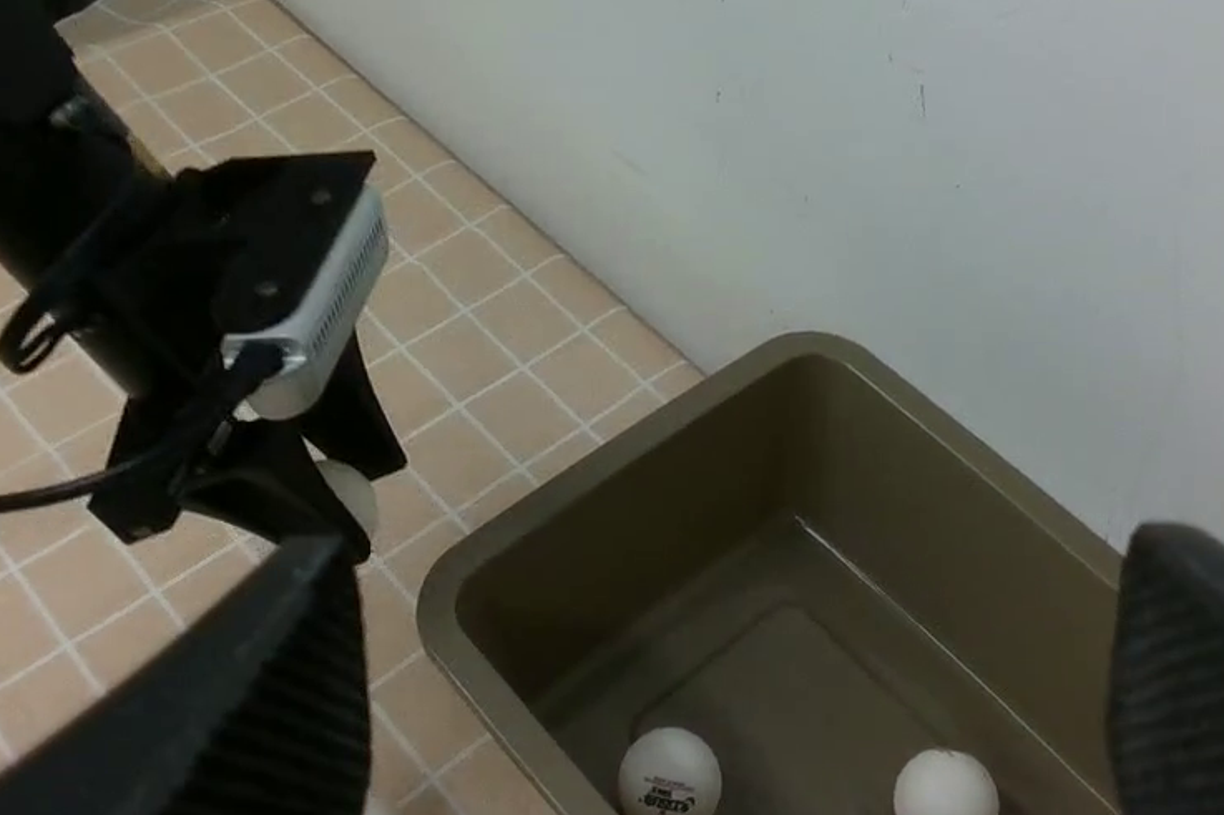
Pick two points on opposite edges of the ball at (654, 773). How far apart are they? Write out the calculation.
True size: about 3.9 cm
Endpoints: (618, 773), (719, 773)
Size in the image = 719 - 618 = 101 px
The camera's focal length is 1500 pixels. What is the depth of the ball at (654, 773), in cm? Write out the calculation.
Distance = focal length * true size / size in the image = 1500 * 3.9 / 101 = 57.9 cm
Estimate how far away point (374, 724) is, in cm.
61.3
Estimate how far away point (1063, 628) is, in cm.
60.5
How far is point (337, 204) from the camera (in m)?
0.455
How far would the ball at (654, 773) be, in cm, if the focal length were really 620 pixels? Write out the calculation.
Distance = focal length * true size / size in the image = 620 * 3.9 / 101 = 23.9 cm
